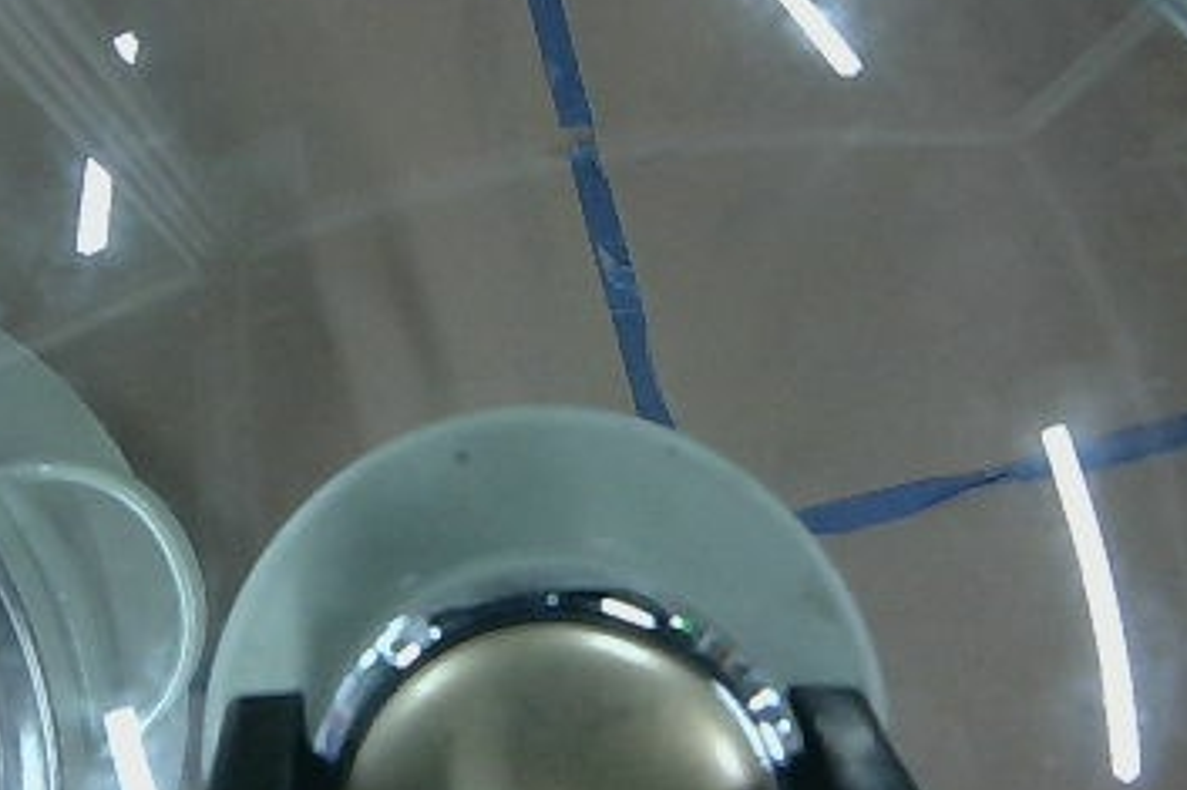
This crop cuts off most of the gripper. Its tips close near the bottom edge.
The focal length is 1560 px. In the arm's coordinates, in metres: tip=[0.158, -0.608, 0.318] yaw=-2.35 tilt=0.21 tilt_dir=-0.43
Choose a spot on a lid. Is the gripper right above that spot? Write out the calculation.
Lid: pixel (408, 72)
Spot straight below the gripper: (542, 778)
Offset right in the image: about -0.038 m
Offset up in the image: about 0.128 m
Image right, in the arm's axes = (cos(yaw), sin(yaw)) = (cos(-2.35), sin(-2.35)) = (-0.703, -0.711)
Image up, in the arm's axes = (-sin(yaw), cos(yaw)) = (0.711, -0.703)
Move = offset right * image right + offset up * image up = -0.038 * (-0.703, -0.711) + 0.128 * (0.711, -0.703) = (0.118, -0.063) m
Goal = tip + move = (0.158, -0.608) + (0.118, -0.063) = (0.276, -0.671) m
Distance to move = sqrt(0.118^2 + (-0.063)^2) = 0.134 m
Lined up (within 0.02 m)? 0.134 >= 0.02, so no
